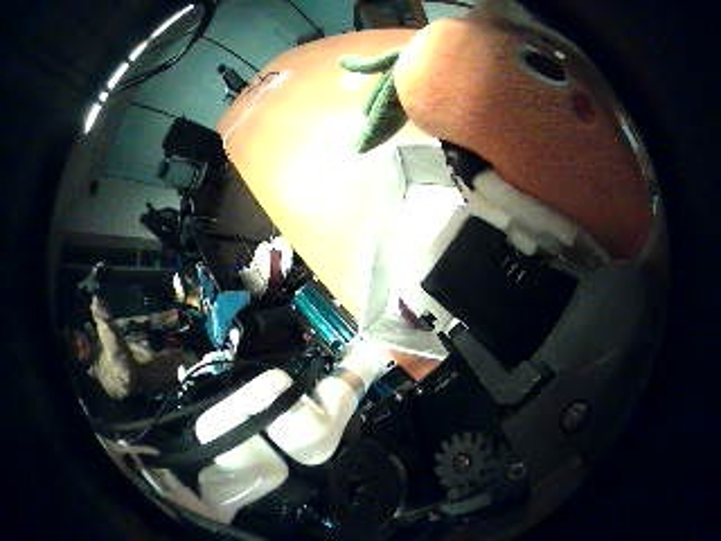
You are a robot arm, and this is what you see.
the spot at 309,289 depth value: 0.57 m
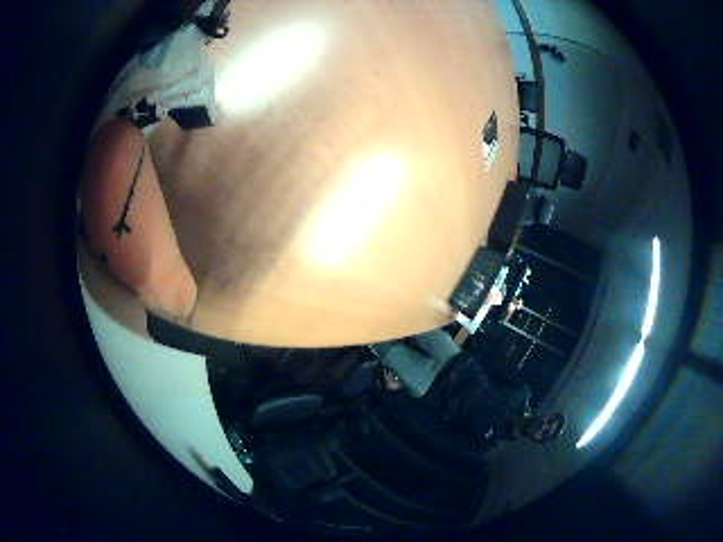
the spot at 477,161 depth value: 0.41 m
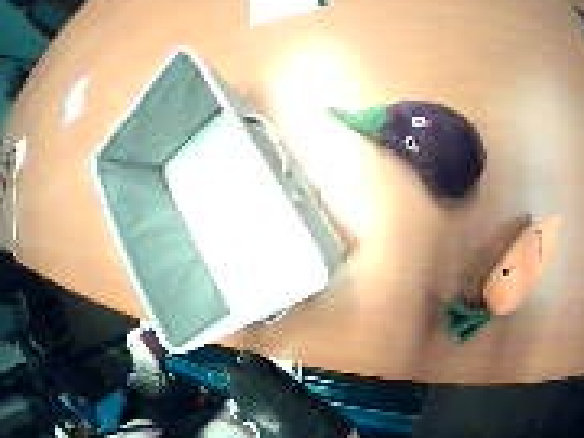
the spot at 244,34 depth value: 0.43 m
